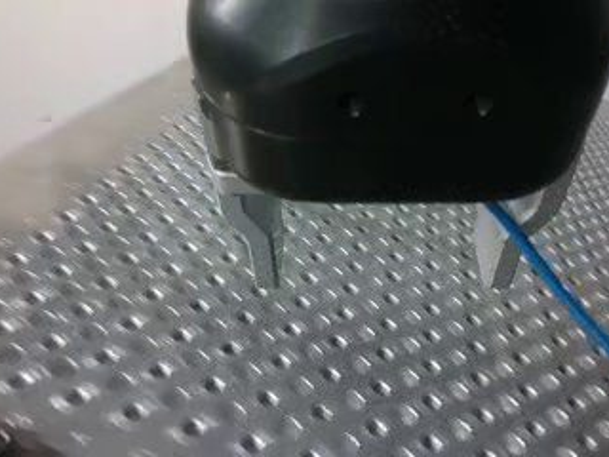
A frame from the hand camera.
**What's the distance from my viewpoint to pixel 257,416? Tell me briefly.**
That's 200 millimetres.

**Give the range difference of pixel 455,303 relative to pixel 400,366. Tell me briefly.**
Approximately 47 millimetres.

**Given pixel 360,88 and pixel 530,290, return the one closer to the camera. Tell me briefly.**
Going with pixel 360,88.

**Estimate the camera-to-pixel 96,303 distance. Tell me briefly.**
Around 237 millimetres.

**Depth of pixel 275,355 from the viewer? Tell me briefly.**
The camera is 227 millimetres from pixel 275,355.

